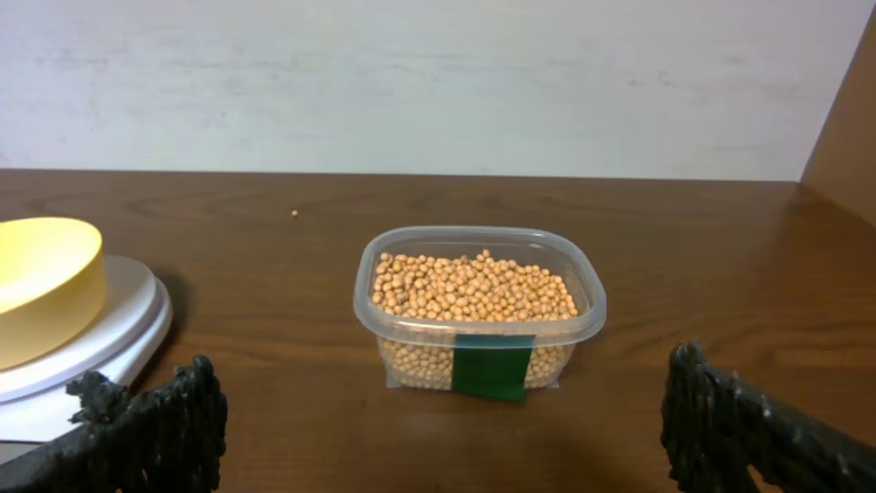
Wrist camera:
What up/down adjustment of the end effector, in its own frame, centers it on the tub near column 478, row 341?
Down 8.2 centimeters.
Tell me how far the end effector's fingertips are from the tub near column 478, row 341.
About 15.7 centimeters.
